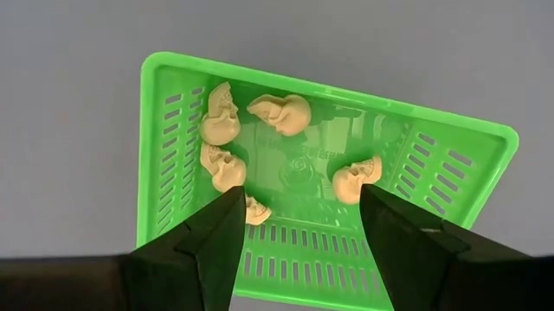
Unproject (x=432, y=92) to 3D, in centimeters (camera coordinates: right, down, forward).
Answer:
(9.2, -3.6, 16.2)

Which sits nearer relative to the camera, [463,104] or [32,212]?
[463,104]

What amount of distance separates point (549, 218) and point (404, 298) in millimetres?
197

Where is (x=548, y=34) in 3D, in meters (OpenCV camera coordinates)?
(0.147, -0.065, 0.150)

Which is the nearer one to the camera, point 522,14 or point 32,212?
point 522,14

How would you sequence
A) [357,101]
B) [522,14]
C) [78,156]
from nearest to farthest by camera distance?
[357,101], [522,14], [78,156]

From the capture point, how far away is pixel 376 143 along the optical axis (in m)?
0.172

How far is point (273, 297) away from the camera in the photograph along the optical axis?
14.8 cm

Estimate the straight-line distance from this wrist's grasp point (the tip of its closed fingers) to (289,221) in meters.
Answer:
0.086

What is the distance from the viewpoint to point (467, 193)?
12.8 cm

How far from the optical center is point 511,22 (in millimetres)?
148

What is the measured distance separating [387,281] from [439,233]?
0.094 feet

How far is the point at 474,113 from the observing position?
16.7 centimetres

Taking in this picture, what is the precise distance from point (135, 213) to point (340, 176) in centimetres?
14.1

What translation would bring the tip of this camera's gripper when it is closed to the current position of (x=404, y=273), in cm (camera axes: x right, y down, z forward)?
(2.5, 1.4, -3.3)

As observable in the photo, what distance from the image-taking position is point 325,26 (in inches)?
5.85

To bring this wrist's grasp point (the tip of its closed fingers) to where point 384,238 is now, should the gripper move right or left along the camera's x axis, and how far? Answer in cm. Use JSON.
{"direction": "right", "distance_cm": 2.3}

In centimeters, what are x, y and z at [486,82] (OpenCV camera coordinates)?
(12.2, -4.2, 16.0)

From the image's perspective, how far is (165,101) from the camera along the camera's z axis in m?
0.118

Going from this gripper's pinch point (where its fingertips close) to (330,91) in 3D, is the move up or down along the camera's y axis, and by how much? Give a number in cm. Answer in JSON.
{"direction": "up", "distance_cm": 4.2}

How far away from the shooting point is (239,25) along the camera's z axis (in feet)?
0.486

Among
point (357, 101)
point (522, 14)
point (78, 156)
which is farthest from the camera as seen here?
point (78, 156)

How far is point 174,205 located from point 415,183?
0.137m

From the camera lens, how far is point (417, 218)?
75 mm

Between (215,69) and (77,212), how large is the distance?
0.163 meters

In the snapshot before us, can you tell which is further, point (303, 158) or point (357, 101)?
point (303, 158)

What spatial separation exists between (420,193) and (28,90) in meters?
0.232
